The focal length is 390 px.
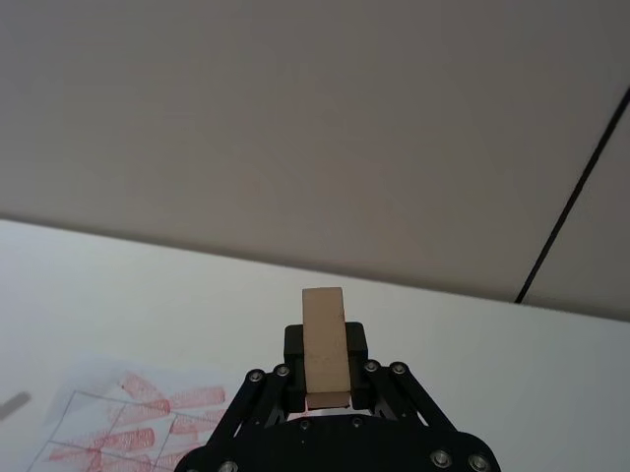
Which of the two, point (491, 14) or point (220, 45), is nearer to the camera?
point (491, 14)

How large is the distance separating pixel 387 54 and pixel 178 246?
271mm

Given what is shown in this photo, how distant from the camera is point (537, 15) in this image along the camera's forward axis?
18.3 cm

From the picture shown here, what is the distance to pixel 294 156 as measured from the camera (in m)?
0.28

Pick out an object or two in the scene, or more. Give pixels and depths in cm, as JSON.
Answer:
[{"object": "stamp", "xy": [324, 342], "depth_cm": 15.5}, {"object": "paper", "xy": [129, 418], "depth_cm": 25.7}]

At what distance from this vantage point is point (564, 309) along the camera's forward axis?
0.31 m

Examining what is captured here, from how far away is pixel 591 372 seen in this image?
0.857 ft

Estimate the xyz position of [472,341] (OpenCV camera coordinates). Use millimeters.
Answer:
(115, 77, 281)

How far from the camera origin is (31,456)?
248 mm

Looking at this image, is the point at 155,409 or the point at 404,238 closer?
the point at 155,409

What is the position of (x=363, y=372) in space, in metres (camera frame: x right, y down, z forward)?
(0.019, 0.052, 0.147)

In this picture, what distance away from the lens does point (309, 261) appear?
35.3cm

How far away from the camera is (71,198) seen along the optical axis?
0.39 metres

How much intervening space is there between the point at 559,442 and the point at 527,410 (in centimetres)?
2.3

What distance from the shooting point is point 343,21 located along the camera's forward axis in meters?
0.21

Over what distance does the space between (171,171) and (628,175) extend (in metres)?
0.32

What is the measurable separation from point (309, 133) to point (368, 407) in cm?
18.0
